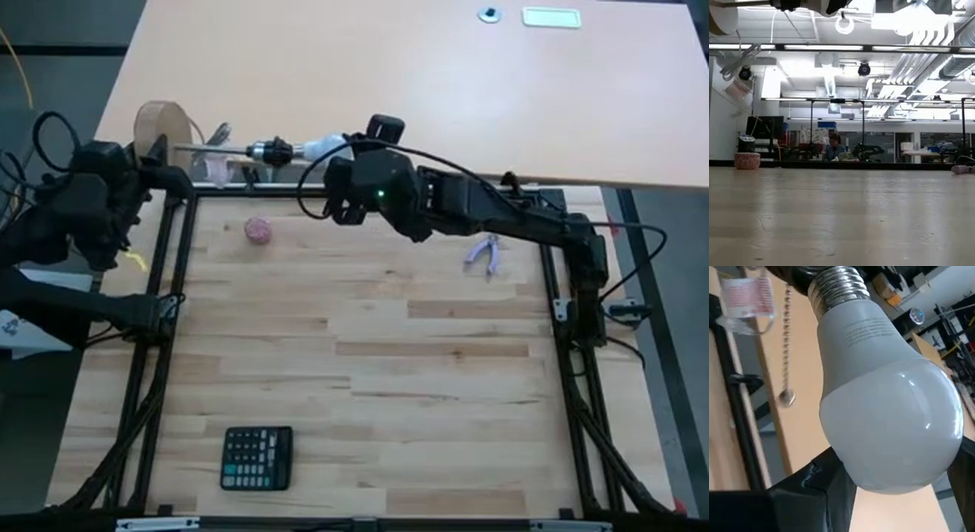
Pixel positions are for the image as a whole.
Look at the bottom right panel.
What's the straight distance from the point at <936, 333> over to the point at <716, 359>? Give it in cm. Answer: 360.0 centimeters
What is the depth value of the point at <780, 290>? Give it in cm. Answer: 85.7 centimeters
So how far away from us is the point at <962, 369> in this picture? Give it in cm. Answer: 295.7 centimeters
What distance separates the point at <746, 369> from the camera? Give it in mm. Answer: 648 millimeters
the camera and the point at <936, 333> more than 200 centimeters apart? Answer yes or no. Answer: yes
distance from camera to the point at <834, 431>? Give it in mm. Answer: 86 millimeters
